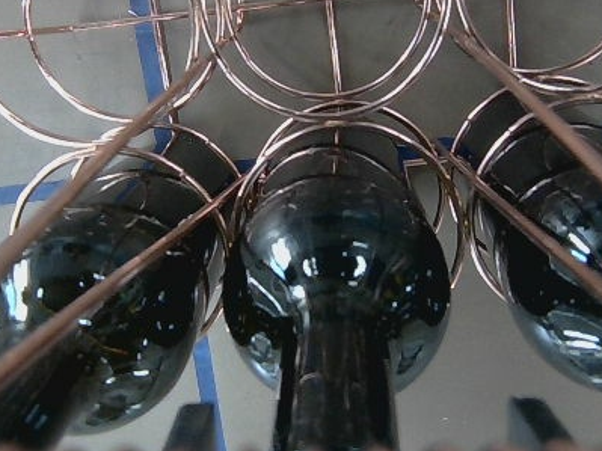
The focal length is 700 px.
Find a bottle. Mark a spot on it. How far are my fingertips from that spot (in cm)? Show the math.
Where the fingertips would meet: pixel (360, 432), depth: about 16.0 cm
Bottle: pixel (329, 314), depth: about 17.3 cm
Forward = object depth - fingertip depth = 17.3 - 16.0 = 1.3 cm
Right of the fingertips: about -0.7 cm
Down from the fingertips: about -2.4 cm
Total distance = sqrt(forward^2 + right^2 + down^2) = sqrt(1.3^2 + (-0.7)^2 + (-2.4)^2) = 2.8 cm
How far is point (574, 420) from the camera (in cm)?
39.8
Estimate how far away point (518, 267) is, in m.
0.226
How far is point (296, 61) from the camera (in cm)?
35.7
